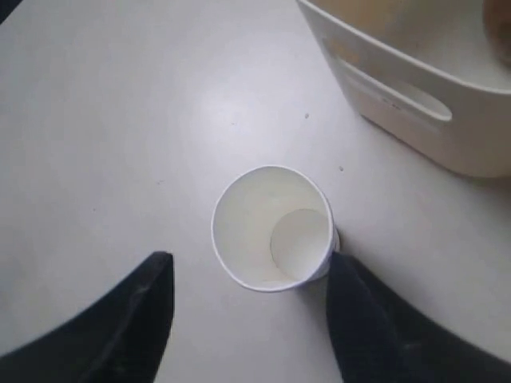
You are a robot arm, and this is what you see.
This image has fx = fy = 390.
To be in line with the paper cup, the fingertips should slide 18 millimetres right.
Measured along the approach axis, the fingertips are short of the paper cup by 178 millimetres.
